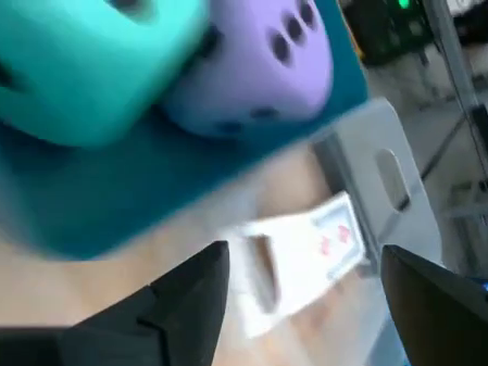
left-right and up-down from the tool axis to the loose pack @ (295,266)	Right: 0.3 cm, then down: 6.8 cm.
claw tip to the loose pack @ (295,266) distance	12.4 cm.
